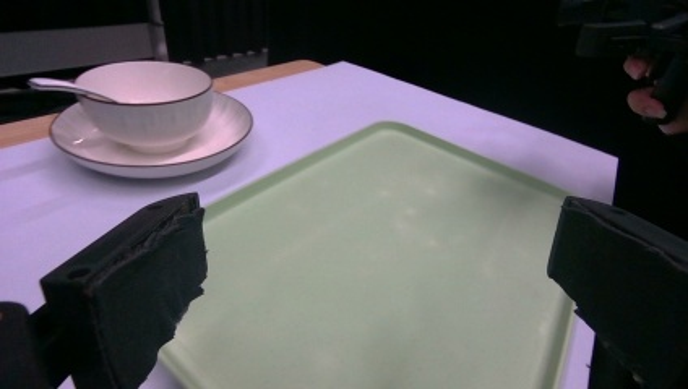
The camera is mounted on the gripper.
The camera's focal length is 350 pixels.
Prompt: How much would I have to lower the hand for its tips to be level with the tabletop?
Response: The drop is 0.131 meters.

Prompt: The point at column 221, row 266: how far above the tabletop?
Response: It's 0.000 meters up.

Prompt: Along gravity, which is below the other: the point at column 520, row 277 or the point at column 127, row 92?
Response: It's the point at column 520, row 277.

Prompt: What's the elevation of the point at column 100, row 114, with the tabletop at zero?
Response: It's 0.060 meters up.

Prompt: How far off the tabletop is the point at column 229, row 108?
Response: Its height is 0.026 meters.

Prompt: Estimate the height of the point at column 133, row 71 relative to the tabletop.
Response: Its height is 0.067 meters.

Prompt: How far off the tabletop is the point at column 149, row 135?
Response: Its height is 0.042 meters.

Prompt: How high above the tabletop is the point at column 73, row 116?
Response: It's 0.026 meters up.

